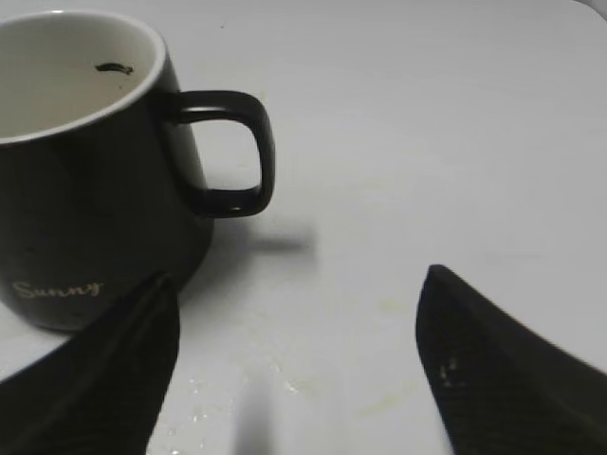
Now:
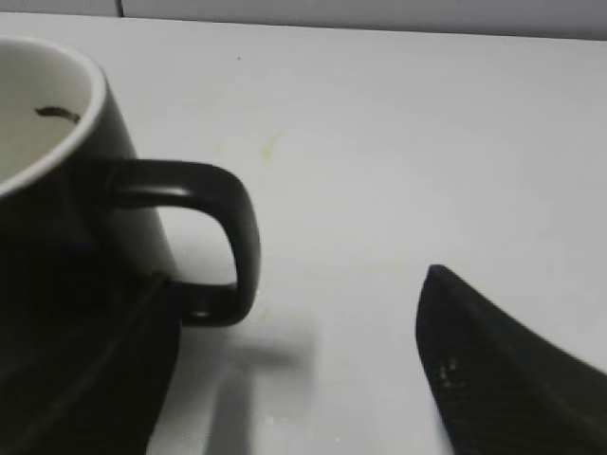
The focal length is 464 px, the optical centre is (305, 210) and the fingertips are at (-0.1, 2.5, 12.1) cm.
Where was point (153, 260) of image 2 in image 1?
[193, 175]
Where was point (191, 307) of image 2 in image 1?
[227, 204]
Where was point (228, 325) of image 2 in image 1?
[251, 215]
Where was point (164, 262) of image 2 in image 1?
[200, 178]
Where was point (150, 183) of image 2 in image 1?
[204, 104]
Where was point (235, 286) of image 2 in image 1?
[259, 185]
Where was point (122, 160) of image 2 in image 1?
[179, 92]
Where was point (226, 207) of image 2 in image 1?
[255, 118]
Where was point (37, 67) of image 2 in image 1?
[100, 32]
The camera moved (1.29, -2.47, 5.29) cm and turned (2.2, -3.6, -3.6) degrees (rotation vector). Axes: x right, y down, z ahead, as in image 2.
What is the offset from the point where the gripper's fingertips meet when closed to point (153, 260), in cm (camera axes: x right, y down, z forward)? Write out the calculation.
Match in image 1: (193, 175)
Lens distortion: small
With the camera's turn undone = (193, 175) rotated by (-2.2, 3.6, 3.6) degrees = (225, 187)
Shift in y = 187 - 260 = -73 px
Pixels from centre = 187 - 210 = -23 px
Depth = (focal length * move down - pixels from centre * move ahead) / shift = (464 * (-2.47) - (-23) * 5.29) / (-73) = (-1146.08 - (-121.67)) / (-73) = -1024.41 / (-73) = 14.0 cm
Right of the camera = (x - centre x) * depth / focal length = (153 - 305) * 14.0 / 464 = -4.6 cm
Down from the camera = (y - centre y) * depth / focal length = (260 - 210) * 14.0 / 464 = 1.5 cm
Offset = (right, down, depth) - fingertips = (-4.6, 1.5, 14.0) - (-0.1, 2.5, 12.1) = (-4.5, -1.0, 1.9) cm
Between the fingers? no
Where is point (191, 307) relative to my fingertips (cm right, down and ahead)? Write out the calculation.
Match in image 1: (227, 204)
Lens distortion: small
With the camera's turn undone = (227, 204) rotated by (-2.2, 3.6, 3.6) degrees = (257, 218)
Shift in y = 218 - 307 = -89 px
Pixels from centre = 218 - 210 = 8 px
Depth = (focal length * move down - pixels from centre * move ahead) / shift = (464 * (-2.47) - 8 * 5.29) / (-89) = (-1146.08 - 42.32) / (-89) = -1188.4 / (-89) = 13.4 cm
Right of the camera = (x - centre x) * depth / focal length = (191 - 305) * 13.4 / 464 = -3.3 cm
Down from the camera = (y - centre y) * depth / focal length = (307 - 210) * 13.4 / 464 = 2.8 cm
Offset = (right, down, depth) - fingertips = (-3.3, 2.8, 13.4) - (-0.1, 2.5, 12.1) = (-3.2, 0.3, 1.3) cm
Between the fingers? maybe
